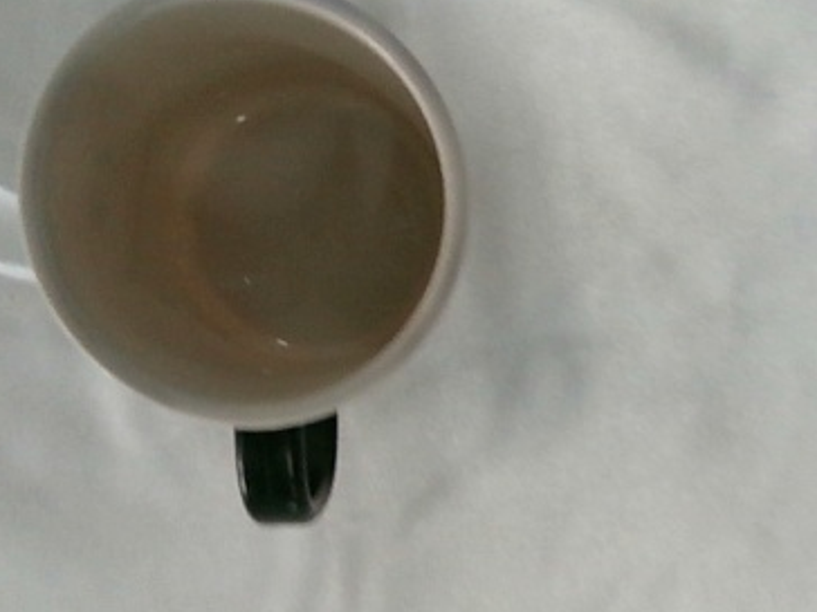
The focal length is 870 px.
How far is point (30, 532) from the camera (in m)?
0.273
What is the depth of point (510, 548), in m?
0.282
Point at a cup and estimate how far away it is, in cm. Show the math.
Location: (239, 189)
Endpoints: (81, 39), (404, 357)
Apparent size = √((404 - 81)² + (357 - 39)²) = 453 px
Actual size ≈ 12.4 cm
Distance from the camera = focal length × actual size / apparent size = 870 × 12.4 / 453 = 23.8 cm
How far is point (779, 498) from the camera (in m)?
0.285
